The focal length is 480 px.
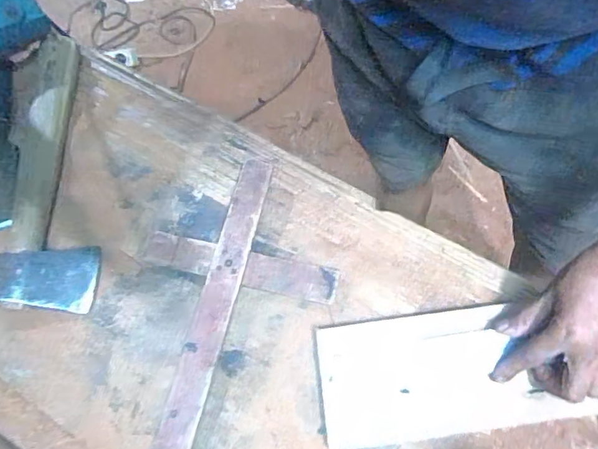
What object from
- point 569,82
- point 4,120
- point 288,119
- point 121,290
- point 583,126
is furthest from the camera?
point 288,119

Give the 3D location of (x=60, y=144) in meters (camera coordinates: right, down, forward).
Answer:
(-0.289, -0.098, 0.599)

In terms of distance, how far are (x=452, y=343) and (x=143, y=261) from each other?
1.135 feet

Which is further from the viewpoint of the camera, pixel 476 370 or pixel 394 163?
pixel 394 163

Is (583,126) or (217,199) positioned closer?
(583,126)

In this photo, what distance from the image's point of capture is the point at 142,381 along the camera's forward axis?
51.3 cm

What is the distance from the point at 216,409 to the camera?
1.624ft

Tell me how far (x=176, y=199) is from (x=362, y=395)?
306 millimetres

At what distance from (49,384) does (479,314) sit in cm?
45.1

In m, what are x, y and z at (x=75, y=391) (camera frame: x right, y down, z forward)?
(-0.229, 0.171, 0.520)

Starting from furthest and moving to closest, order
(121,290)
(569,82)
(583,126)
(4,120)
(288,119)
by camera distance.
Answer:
1. (288,119)
2. (4,120)
3. (121,290)
4. (583,126)
5. (569,82)

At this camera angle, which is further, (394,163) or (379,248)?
(394,163)

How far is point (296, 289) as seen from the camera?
20.32 inches

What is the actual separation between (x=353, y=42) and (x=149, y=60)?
1.200 metres

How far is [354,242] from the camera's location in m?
0.537

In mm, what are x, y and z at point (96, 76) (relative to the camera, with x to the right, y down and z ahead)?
(-272, -201, 654)

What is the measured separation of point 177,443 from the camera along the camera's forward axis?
476 millimetres

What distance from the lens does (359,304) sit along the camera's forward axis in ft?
1.687

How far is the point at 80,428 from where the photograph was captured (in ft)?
1.670

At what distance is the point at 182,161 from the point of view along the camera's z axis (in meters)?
0.601

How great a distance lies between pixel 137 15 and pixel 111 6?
11.2 centimetres

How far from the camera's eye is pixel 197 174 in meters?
0.590

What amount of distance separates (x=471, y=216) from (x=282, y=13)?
3.080ft
